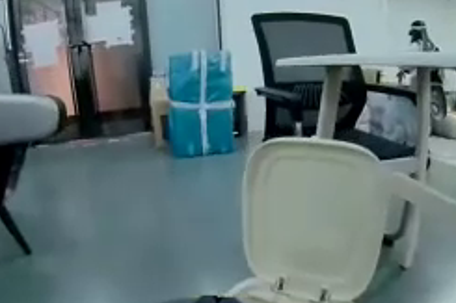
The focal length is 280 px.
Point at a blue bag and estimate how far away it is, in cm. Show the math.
Location: (200, 77)
Endpoints: (170, 104), (233, 102)
Size in pixels = √((233 − 170)² + (104 − 102)²) = 63 px
Actual size ≈ 53.5 cm
Distance from the camera = focal length × actual size / size in pixels = 280 × 53.5 / 63 = 237.8 cm
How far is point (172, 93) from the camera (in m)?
2.30
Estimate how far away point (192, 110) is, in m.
2.35
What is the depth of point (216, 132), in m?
2.46
